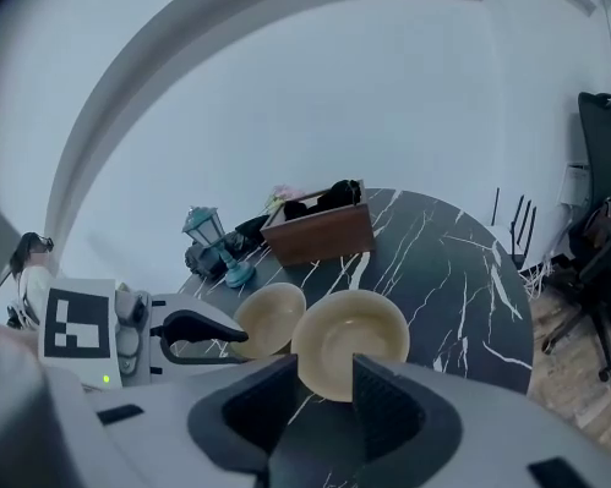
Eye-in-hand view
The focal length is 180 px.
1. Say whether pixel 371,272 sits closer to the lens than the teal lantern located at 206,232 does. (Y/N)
Y
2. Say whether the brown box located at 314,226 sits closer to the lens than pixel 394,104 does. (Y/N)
Y
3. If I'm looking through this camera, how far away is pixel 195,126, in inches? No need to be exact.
~22 in
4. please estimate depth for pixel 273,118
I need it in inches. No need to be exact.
~21 in
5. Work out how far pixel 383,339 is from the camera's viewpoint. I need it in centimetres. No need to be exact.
~17 cm
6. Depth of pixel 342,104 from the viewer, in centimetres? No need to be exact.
~49 cm
